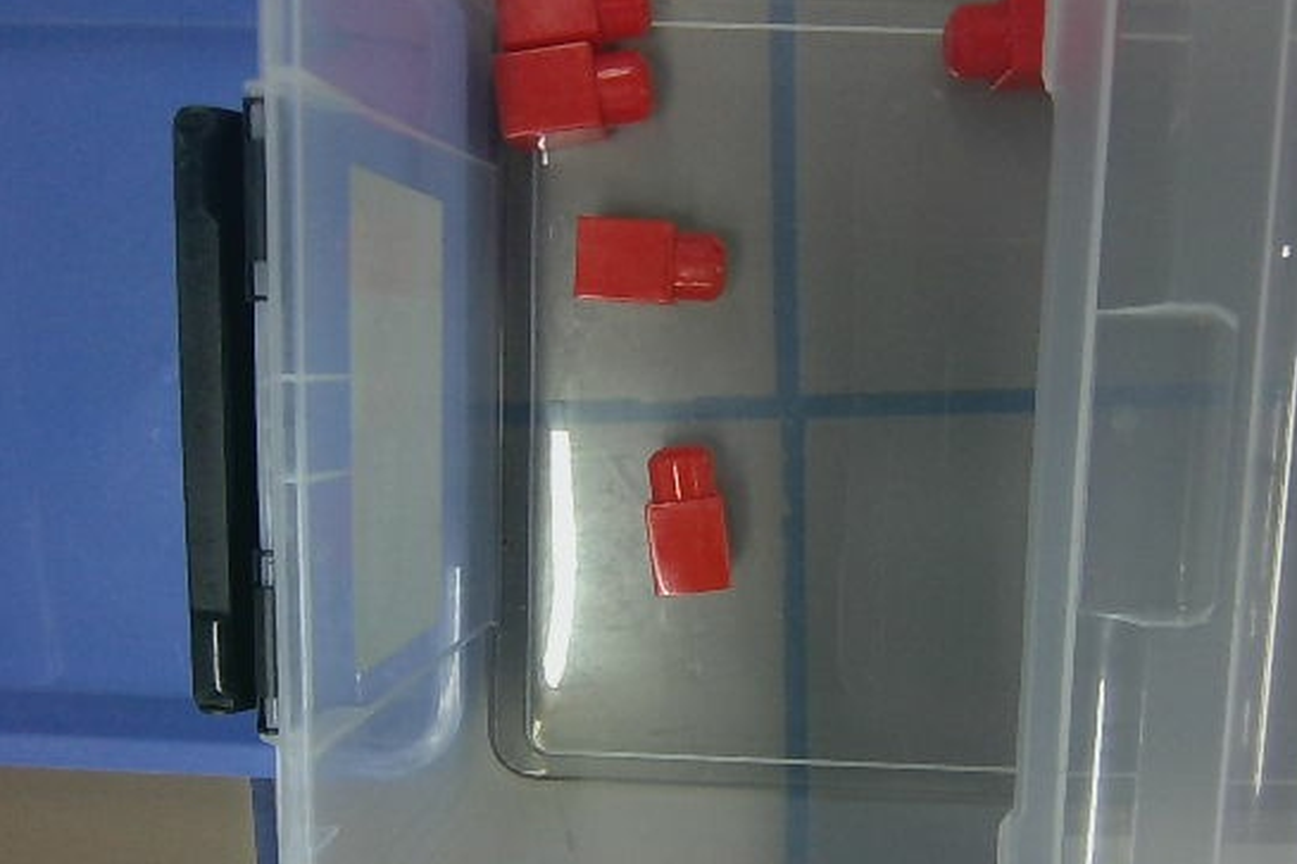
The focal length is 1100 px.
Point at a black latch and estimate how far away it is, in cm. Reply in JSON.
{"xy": [220, 146], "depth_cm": 30.8}
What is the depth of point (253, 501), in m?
0.327
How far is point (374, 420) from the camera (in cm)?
33.8
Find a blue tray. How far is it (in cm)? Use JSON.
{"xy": [63, 51], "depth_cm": 44.8}
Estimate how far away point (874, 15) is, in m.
0.437
